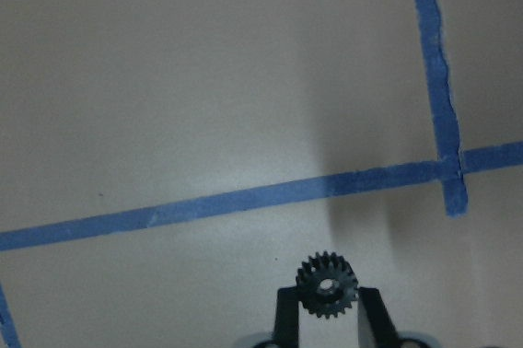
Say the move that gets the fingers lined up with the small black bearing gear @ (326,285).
left 0.0 cm, then up 0.7 cm
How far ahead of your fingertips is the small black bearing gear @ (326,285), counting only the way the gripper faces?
1.0 cm
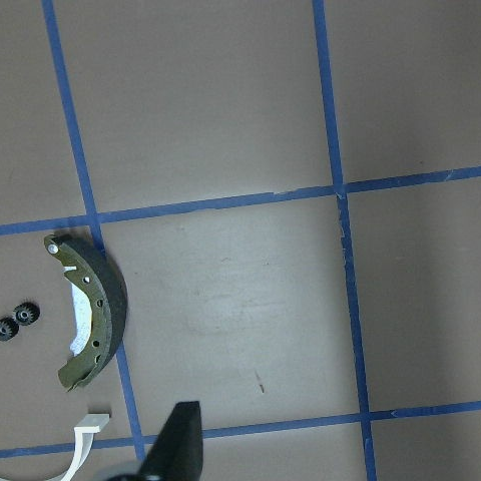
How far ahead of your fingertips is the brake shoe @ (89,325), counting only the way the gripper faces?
29.0 cm
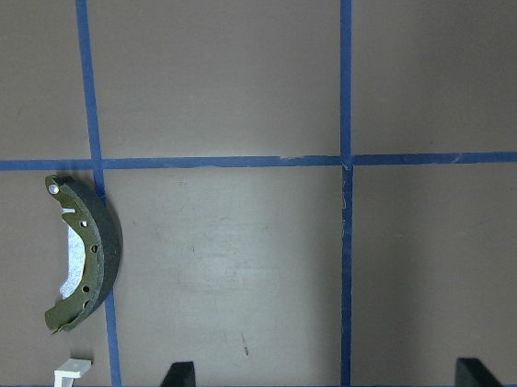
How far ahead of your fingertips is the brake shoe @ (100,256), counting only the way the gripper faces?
23.6 cm
